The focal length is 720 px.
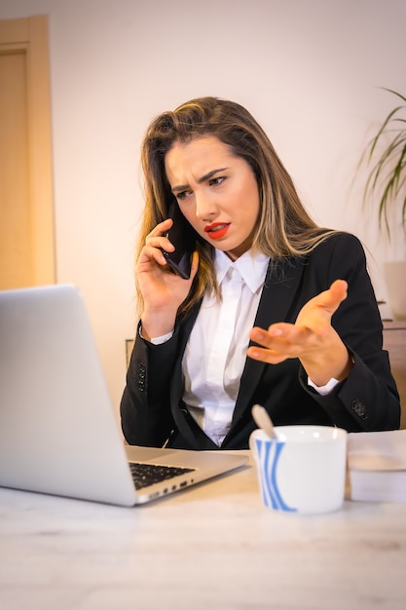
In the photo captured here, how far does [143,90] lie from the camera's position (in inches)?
127

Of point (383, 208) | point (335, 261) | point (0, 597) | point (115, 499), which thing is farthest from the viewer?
point (383, 208)

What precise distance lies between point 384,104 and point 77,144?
1366 millimetres

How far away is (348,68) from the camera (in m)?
3.01

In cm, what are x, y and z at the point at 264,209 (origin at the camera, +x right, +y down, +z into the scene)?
(14, -21, 163)

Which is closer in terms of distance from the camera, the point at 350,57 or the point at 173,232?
the point at 173,232

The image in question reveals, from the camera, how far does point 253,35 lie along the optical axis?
3109 millimetres

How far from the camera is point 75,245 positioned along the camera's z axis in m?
3.33

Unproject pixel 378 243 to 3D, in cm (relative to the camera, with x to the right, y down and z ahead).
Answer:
(73, -26, 299)

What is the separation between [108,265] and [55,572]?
8.95ft

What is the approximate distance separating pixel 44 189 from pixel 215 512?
278cm

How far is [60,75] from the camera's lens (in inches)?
131

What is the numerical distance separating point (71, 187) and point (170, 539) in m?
2.81

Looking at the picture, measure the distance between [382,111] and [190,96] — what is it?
822mm

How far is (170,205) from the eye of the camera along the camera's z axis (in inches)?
70.3

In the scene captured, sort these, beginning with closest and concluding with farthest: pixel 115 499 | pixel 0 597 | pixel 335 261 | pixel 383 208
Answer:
1. pixel 0 597
2. pixel 115 499
3. pixel 335 261
4. pixel 383 208

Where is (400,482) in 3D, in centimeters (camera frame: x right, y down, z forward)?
(21, 19, 78)

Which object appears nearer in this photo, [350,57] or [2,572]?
[2,572]

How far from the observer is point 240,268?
63.9 inches

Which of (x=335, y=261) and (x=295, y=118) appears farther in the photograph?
(x=295, y=118)

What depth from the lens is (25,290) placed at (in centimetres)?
78

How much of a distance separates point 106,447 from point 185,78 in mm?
2664

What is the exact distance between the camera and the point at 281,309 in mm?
1486
